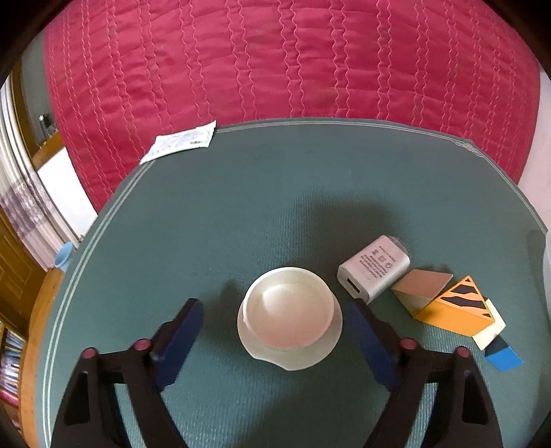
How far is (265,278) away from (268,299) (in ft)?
0.041

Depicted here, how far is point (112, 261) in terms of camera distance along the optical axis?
17.5cm

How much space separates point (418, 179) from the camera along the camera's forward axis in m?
0.216

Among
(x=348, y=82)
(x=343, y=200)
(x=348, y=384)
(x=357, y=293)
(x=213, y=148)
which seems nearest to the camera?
(x=348, y=384)

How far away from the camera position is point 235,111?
383 mm

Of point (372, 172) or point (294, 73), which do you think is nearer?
point (372, 172)

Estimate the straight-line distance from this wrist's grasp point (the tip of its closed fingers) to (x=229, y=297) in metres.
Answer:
0.036

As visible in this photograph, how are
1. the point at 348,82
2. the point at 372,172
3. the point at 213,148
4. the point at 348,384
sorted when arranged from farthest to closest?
the point at 348,82
the point at 213,148
the point at 372,172
the point at 348,384

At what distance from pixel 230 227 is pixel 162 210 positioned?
9.8 centimetres

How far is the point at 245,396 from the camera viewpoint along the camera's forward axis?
0.098 m

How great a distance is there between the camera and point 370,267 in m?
0.122

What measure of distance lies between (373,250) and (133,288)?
0.194 metres

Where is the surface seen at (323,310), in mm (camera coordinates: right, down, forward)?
(24, 36, 108)

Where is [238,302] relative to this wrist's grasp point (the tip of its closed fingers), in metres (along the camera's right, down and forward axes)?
(-0.026, 0.006, 0.009)

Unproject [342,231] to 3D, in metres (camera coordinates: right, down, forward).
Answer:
(0.054, -0.009, 0.172)

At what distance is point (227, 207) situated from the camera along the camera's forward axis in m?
0.206

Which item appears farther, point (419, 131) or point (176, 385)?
point (419, 131)

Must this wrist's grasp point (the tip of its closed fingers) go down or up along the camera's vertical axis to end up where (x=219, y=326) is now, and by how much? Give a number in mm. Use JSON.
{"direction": "down", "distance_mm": 21}

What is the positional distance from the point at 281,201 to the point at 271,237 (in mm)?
46

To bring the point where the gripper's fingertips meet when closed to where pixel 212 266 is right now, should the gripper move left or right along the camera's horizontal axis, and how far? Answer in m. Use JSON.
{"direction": "left", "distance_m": 0.050}

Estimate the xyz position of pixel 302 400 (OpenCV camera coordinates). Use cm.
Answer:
(1.4, 8.9, 9.5)

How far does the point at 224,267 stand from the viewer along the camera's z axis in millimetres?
160

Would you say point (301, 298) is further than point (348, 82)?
No

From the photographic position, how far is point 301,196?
20.7cm

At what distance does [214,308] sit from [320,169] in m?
0.190

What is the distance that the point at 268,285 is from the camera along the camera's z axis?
120mm

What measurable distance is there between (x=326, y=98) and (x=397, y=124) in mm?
163
